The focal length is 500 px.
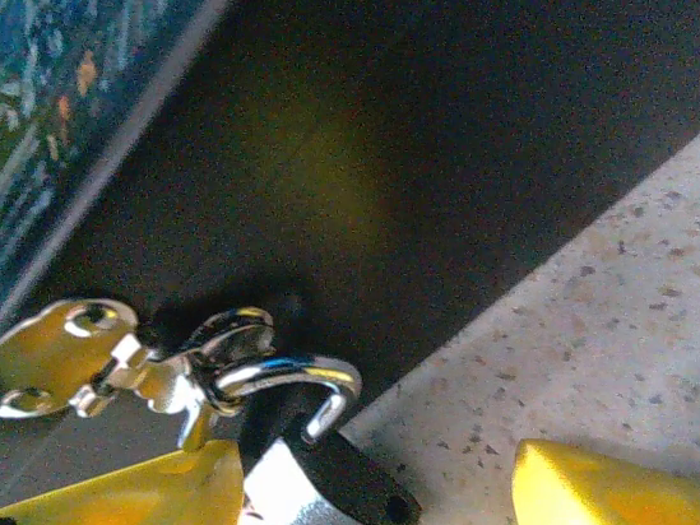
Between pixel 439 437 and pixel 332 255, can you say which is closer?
pixel 332 255

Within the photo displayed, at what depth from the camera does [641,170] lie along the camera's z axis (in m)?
0.092

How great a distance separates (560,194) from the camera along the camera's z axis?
0.086 m

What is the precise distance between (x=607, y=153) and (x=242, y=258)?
0.063 metres

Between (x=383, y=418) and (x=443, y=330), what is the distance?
0.029 metres

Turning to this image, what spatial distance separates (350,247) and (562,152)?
0.037 m

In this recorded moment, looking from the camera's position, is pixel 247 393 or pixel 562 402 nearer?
pixel 247 393

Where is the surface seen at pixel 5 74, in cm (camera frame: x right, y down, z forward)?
(-4.9, -2.7, 7.3)

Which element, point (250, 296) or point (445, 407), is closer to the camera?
point (250, 296)

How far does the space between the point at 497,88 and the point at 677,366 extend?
61mm

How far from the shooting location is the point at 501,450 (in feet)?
0.327

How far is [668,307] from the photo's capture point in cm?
8.7

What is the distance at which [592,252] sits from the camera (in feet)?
0.323

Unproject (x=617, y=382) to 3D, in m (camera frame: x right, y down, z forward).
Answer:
(0.050, 0.022, 0.090)

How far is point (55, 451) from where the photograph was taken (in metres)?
0.075

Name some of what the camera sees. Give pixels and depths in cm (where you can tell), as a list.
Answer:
- speckled table [673,314]: 8.7 cm
- padlock [329,492]: 9.2 cm
- small ring [233,333]
- key [49,359]: 5.8 cm
- thin polished shackle [284,375]: 7.3 cm

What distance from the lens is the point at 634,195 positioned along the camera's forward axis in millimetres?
96

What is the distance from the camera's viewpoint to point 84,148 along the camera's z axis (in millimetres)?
48
